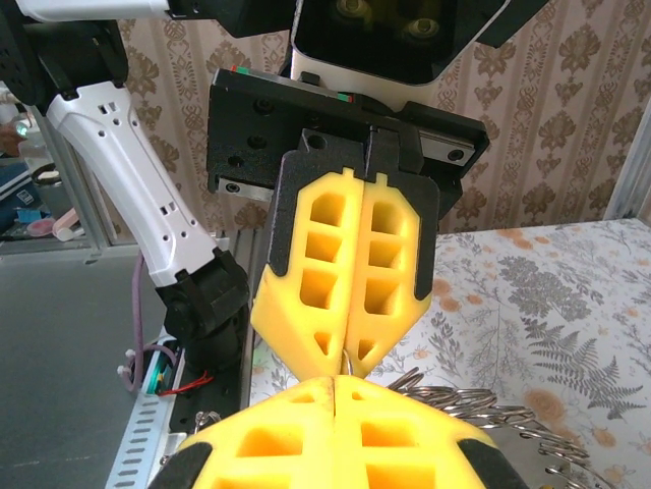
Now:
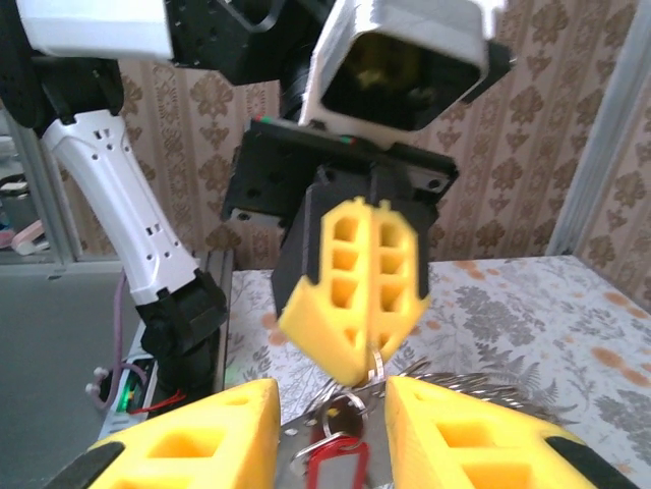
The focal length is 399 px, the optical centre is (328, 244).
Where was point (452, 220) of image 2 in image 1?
[494, 185]
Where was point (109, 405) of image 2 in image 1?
[138, 387]
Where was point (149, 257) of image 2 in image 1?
[165, 238]
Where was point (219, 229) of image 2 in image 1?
[247, 207]
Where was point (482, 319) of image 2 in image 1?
[530, 292]
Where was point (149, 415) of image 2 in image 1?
[177, 397]
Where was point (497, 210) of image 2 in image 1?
[546, 172]
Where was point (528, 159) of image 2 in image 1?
[582, 111]
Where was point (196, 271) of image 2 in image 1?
[215, 251]
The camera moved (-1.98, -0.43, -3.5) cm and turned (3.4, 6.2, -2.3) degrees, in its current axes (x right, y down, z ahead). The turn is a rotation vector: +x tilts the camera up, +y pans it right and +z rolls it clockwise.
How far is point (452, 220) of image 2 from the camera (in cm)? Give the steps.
Same point in image 1: (494, 185)
Lens distortion: small
Corrected for the turn = (494, 185) rotated by (-3.4, -6.2, 2.3) degrees = (446, 216)
Parallax in x = 446 − 452 = -6 px, too small to triangulate
Depth ≈ 83.8 cm
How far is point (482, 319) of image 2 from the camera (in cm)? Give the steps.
Same point in image 1: (530, 292)
Lens distortion: small
Corrected for the turn = (530, 292) rotated by (-3.4, -6.2, 2.3) degrees = (478, 320)
Parallax in x = 478 − 482 = -4 px, too small to triangulate
Depth ≈ 64.1 cm
